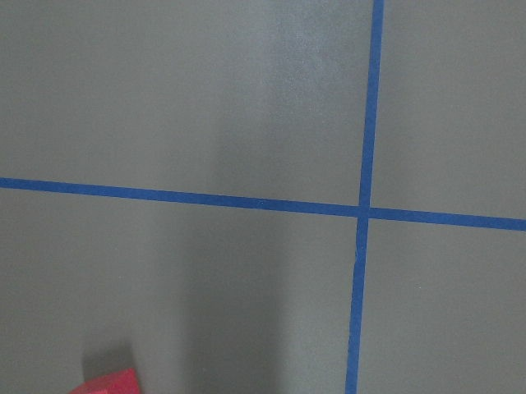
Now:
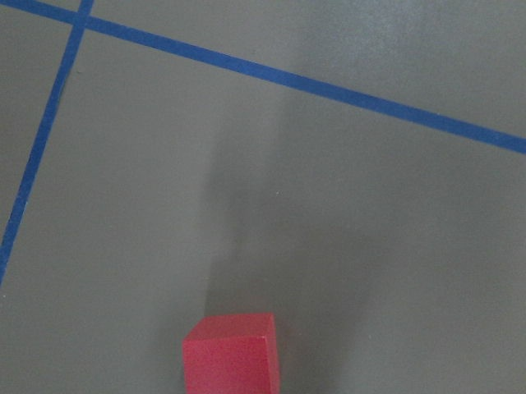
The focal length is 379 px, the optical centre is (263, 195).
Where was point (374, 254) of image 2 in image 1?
[197, 304]
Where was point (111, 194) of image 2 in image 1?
[2, 304]
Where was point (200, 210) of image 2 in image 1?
[68, 301]
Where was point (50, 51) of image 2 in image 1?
out of view
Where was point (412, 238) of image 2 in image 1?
[221, 286]
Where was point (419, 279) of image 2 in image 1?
[232, 315]
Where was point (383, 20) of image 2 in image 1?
[167, 136]
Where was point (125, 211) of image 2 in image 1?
[15, 314]
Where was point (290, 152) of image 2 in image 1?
[124, 244]
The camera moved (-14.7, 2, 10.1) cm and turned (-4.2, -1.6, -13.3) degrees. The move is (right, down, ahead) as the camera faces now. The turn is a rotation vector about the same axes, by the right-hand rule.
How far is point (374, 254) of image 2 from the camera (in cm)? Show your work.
Match in image 1: (197, 304)
Lens distortion: small
With the camera's turn undone = (197, 304) rotated by (4.2, 1.6, 13.3) degrees = (189, 258)
Parallax in x = 189 - 374 = -185 px
Pixels from centre = 189 - 263 = -74 px
Depth = (focal length × move right - pixels from centre × move ahead) / parallax = (379 × (-14.7) - (-74) × 10.1) / (-185) = (-5571.3 - (-747.4)) / (-185) = -4823.9 / (-185) = 26.1 cm
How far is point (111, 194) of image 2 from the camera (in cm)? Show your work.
Match in image 1: (2, 304)
Lens distortion: small
With the camera's turn undone = (2, 304) rotated by (4.2, 1.6, 13.3) degrees = (6, 214)
Parallax in x = 6 - 111 = -105 px
Pixels from centre = 6 - 263 = -257 px
Depth = (focal length × move right - pixels from centre × move ahead) / parallax = (379 × (-14.7) - (-257) × 10.1) / (-105) = (-5571.3 - (-2595.7)) / (-105) = -2975.6 / (-105) = 28.3 cm
